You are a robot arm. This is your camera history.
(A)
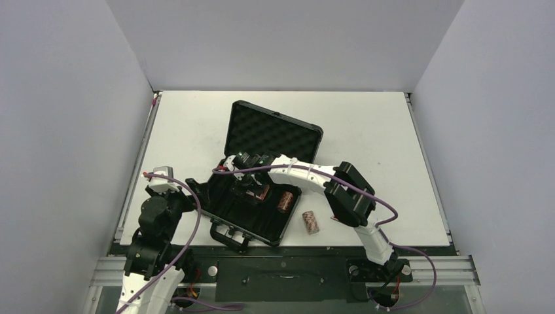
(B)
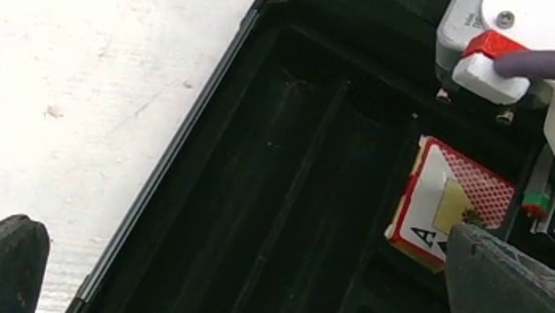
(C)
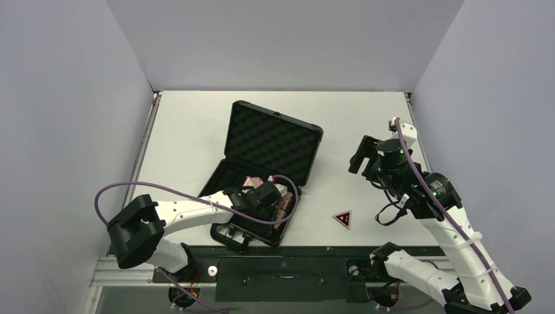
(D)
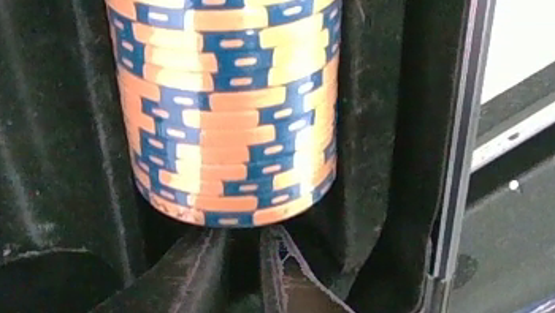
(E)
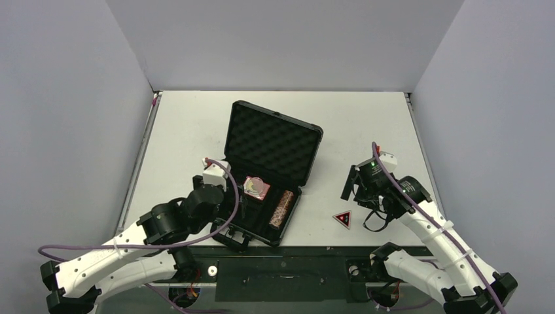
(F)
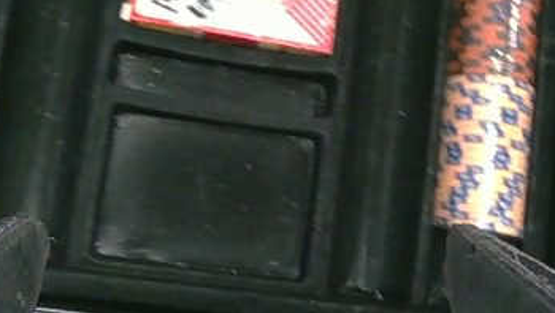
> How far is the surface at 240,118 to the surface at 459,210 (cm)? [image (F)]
approx. 10.4 cm
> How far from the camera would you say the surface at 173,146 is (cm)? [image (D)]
approx. 11.4 cm
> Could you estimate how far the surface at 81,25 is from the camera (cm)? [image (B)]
approx. 35.8 cm
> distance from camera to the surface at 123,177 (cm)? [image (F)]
approx. 30.6 cm
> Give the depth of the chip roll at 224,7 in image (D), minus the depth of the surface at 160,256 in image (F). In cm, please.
-20.7 cm
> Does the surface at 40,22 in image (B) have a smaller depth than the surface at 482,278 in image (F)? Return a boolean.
false
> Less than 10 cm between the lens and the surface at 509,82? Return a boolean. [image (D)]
false
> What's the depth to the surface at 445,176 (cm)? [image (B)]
approx. 35.9 cm
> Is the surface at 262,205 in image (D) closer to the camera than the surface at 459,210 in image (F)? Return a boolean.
true
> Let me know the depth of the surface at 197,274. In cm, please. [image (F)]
approx. 29.8 cm
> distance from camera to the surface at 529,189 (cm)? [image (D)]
approx. 21.5 cm
